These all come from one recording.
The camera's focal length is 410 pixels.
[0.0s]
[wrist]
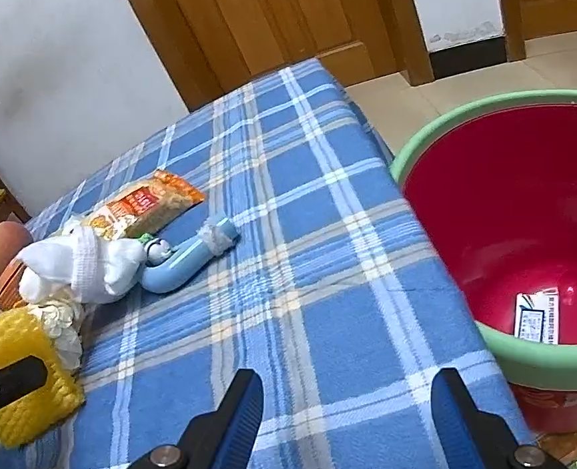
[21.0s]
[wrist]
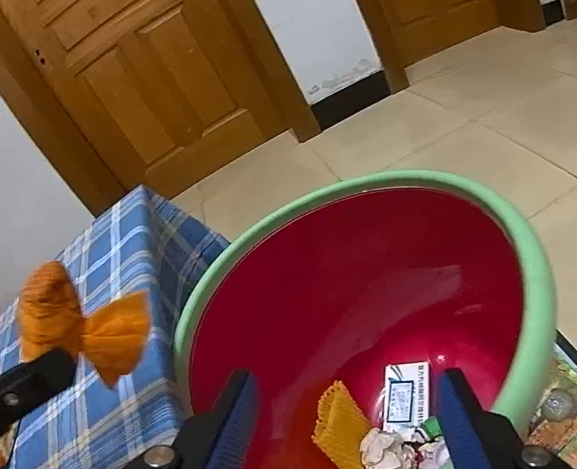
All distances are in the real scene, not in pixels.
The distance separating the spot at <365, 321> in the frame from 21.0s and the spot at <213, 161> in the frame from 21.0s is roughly 1.57 m.
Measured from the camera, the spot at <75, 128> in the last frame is 1.58 m away.
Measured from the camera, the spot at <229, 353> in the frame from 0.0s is 0.19 m away.
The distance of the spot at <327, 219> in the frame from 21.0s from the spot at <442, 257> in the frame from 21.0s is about 0.10 m.
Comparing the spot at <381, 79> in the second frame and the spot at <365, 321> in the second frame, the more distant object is the spot at <381, 79> in the second frame.
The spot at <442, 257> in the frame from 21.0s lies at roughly 0.31 m from the camera.
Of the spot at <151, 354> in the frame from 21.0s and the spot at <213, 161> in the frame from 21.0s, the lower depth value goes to the spot at <151, 354> in the frame from 21.0s.
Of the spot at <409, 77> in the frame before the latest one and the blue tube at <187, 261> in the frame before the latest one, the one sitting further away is the spot at <409, 77> in the frame before the latest one.
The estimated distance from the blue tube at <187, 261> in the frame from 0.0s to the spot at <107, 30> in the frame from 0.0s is 1.53 m.
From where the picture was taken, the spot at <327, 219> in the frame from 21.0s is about 0.32 m away.
